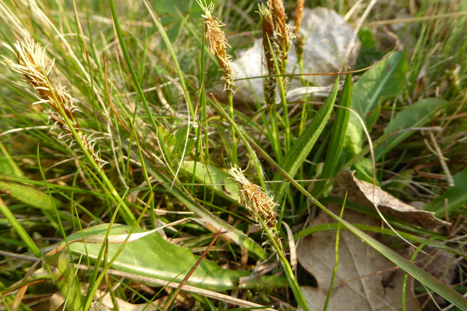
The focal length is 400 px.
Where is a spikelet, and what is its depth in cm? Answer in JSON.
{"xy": [50, 93], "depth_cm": 6.8}
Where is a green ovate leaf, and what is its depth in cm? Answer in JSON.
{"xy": [157, 259], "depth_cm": 9.1}
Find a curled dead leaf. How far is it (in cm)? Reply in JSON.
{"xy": [382, 201], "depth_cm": 9.4}
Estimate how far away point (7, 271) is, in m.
0.097
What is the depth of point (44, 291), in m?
0.094
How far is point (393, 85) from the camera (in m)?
0.122
